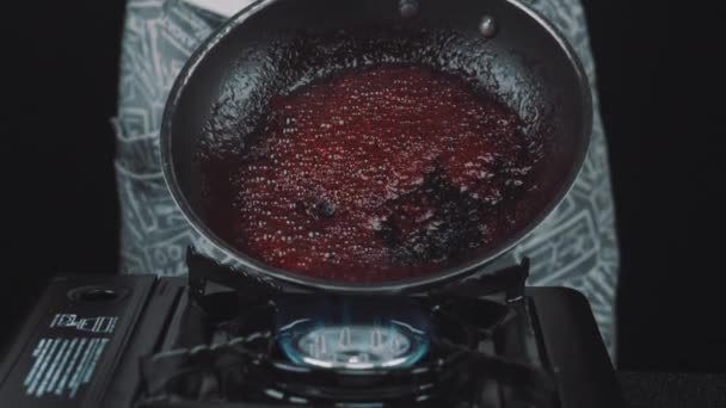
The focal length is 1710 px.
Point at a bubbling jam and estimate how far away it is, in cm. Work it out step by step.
Location: (374, 177)
Opposite edges: (207, 203), (529, 150)
Apparent span = √((529 − 207)² + (203 − 150)²) = 326 px
Actual span ≈ 20.1 cm
Depth = focal length × actual span ÷ apparent span = 1710 × 20.1 ÷ 326 = 105.4 cm
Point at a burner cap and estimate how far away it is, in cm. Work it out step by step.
Location: (355, 334)
Opposite edges: (277, 334), (429, 334)
Apparent span = 429 − 277 = 152 px
Actual span ≈ 9.1 cm
Depth = focal length × actual span ÷ apparent span = 1710 × 9.1 ÷ 152 = 102.4 cm
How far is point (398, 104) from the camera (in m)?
1.099
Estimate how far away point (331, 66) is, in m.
1.123
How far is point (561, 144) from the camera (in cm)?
103.5
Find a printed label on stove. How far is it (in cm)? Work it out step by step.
Location: (62, 365)
Opposite edges: (25, 388), (109, 339)
Apparent span = √((109 − 25)² + (388 − 339)²) = 97 px
Actual span ≈ 5.8 cm
Depth = focal length × actual span ÷ apparent span = 1710 × 5.8 ÷ 97 = 102.2 cm
